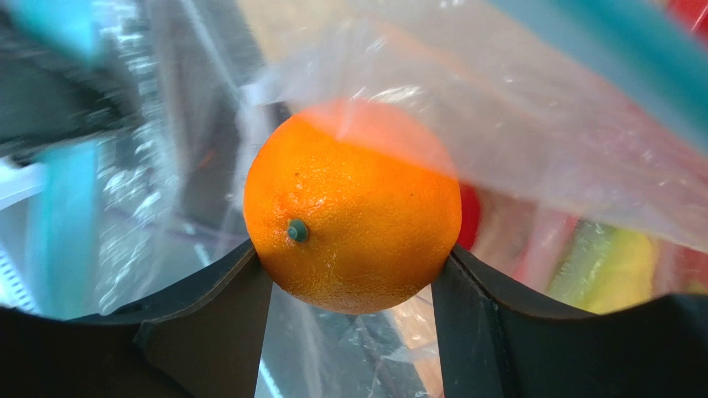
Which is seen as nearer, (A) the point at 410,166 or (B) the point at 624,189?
(A) the point at 410,166

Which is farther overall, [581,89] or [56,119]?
[581,89]

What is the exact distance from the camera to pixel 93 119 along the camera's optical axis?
8.7cm

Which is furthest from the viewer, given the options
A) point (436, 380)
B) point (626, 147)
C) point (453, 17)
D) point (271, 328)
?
point (271, 328)

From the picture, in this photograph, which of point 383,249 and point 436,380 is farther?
point 436,380

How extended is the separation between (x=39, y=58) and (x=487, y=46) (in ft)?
0.757

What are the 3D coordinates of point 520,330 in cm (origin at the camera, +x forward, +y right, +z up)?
(6.3, 3.0, -2.4)

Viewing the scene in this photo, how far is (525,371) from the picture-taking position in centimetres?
6.2

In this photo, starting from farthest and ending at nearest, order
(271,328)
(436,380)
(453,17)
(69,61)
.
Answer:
(271,328)
(436,380)
(453,17)
(69,61)

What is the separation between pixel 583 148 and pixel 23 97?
0.256 meters

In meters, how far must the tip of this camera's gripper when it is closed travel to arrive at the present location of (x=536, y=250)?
0.149

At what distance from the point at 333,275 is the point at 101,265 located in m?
0.415

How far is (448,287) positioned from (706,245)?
197 millimetres

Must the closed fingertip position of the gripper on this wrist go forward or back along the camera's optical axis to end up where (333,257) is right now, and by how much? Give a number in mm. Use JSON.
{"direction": "back", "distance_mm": 45}

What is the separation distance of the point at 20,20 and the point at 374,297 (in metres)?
0.109

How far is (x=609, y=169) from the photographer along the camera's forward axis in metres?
0.213

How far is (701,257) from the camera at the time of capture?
207mm

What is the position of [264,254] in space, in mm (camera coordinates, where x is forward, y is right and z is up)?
(115, -27, -18)

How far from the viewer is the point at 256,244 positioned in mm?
117

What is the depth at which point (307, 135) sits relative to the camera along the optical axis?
11.0 cm

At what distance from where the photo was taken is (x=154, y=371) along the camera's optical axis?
60 mm

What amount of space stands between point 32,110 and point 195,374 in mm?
69

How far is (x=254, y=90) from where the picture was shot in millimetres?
312

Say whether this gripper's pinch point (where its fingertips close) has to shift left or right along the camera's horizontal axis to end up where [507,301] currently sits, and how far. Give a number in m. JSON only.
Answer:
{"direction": "right", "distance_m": 0.034}

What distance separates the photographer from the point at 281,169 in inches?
4.22

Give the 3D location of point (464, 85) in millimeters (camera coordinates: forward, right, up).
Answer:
(237, 77, 75)

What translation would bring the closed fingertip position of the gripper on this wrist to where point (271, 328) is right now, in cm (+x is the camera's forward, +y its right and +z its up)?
(21.8, -8.0, -11.8)
